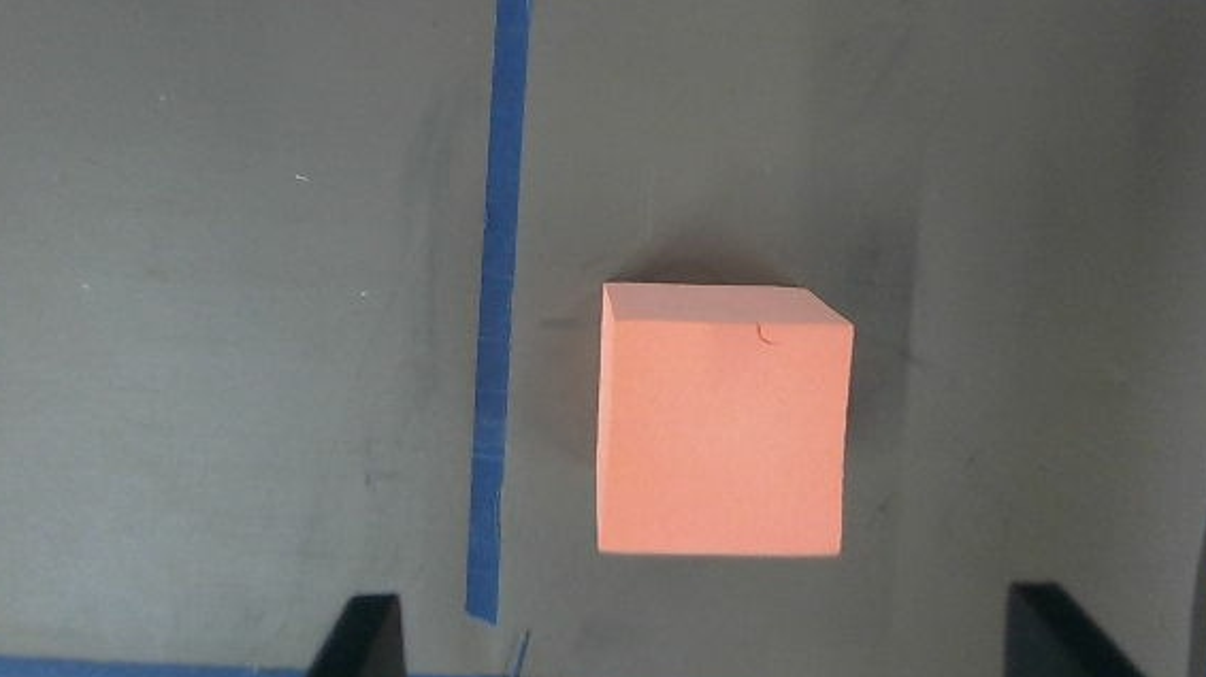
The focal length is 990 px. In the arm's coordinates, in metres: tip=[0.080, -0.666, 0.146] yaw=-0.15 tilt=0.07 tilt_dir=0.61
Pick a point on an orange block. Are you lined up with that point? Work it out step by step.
Orange block: at (725, 420)
Where the gripper would land: (658, 467)
Offset right in the image: about 0.017 m
Offset up in the image: about 0.012 m
Image right, in the arm's axes = (cos(yaw), sin(yaw)) = (cos(-0.15), sin(-0.15)) = (0.989, -0.149)
Image up, in the arm's axes = (-sin(yaw), cos(yaw)) = (0.149, 0.989)
Move = offset right * image right + offset up * image up = 0.017 * (0.989, -0.149) + 0.012 * (0.149, 0.989) = (0.019, 0.009) m
Goal = tip + move = (0.080, -0.666) + (0.019, 0.009) = (0.099, -0.657) m
Distance to move = sqrt(0.019^2 + 0.009^2) = 0.021 m
Lined up (within 0.02 m)? 0.021 >= 0.02, so no
